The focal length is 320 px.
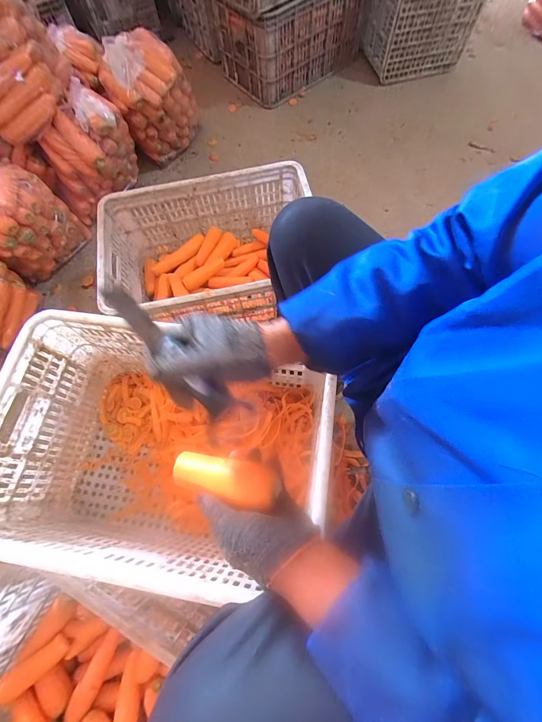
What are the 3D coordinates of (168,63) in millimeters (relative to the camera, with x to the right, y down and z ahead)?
(-344, -998, 1064)

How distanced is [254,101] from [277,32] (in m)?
0.287

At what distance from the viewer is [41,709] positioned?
23.76 inches

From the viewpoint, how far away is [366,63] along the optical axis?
4.931 feet

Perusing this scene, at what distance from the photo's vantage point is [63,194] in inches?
42.79

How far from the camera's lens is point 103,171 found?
41.02 inches

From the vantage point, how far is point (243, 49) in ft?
4.419

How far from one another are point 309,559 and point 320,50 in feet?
6.218

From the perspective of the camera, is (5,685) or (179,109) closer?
(5,685)

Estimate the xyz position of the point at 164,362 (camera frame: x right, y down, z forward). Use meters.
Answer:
(-0.099, 0.001, 0.296)

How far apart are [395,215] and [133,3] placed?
5.607 feet

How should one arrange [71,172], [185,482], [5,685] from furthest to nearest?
[71,172], [5,685], [185,482]

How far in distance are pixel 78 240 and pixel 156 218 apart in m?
0.380

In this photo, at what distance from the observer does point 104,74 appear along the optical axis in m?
1.019

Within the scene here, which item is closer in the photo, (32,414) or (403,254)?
(403,254)

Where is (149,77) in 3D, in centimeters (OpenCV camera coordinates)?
(-39.2, -91.9, 102.9)

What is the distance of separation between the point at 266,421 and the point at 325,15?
5.540 feet

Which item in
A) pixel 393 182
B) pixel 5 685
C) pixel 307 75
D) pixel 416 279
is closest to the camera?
pixel 416 279

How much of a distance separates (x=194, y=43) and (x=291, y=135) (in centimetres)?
85.9

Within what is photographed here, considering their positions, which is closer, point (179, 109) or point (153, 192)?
point (153, 192)

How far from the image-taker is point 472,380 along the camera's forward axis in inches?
8.18

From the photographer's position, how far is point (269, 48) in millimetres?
1225

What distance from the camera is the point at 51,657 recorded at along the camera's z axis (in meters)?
0.628
